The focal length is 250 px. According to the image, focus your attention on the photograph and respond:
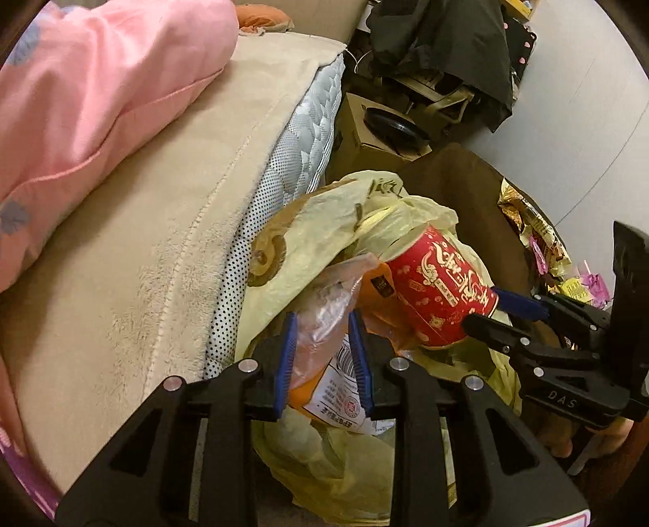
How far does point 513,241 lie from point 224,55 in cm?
40.9

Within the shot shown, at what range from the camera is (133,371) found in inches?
3.05

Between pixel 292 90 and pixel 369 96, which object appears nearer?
pixel 292 90

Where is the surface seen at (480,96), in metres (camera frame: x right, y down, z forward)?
(0.683, -0.697, 0.734)

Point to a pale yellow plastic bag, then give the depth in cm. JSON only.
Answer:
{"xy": [324, 226], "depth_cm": 13.4}

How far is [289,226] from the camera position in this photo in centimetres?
13.5

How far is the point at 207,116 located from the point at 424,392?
0.252 metres

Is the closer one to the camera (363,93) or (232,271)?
(232,271)

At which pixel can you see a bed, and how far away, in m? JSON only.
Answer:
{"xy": [142, 251], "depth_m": 0.106}

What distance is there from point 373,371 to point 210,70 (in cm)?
27.7

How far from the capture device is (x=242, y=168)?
0.527 feet

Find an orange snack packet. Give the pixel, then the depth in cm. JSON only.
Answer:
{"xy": [310, 391], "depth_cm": 11.9}

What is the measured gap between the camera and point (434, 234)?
0.544 feet

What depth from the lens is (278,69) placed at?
314mm

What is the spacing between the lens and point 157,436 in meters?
0.042

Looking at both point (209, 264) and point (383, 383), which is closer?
point (383, 383)

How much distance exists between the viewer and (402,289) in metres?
0.159

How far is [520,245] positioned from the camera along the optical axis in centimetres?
24.8

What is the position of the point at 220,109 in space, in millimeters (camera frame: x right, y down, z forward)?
(-99, -146, 198)

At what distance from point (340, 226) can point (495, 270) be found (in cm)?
17.5

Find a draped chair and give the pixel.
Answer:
(441, 53)
